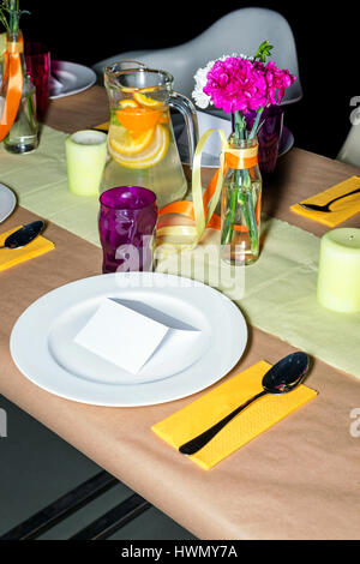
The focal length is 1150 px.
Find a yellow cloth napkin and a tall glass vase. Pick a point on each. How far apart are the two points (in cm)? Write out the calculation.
Yellow cloth napkin: at (223, 407), depth ≈ 126.3 cm
Tall glass vase: at (241, 203), depth ≈ 150.7 cm
Offset across the image ≈ 24.3 cm
Depth offset = 150.7 - 126.3 = 24.4 cm
Straight-line distance = √(offset across the image² + depth offset²) = √(24.3² + 24.4²) = 34.4 cm
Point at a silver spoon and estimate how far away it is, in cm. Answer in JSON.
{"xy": [270, 385], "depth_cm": 128.9}
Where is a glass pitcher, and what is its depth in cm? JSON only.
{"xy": [147, 131], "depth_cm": 156.8}
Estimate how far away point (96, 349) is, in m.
1.33
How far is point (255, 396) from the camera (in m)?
1.28
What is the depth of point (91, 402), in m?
1.25
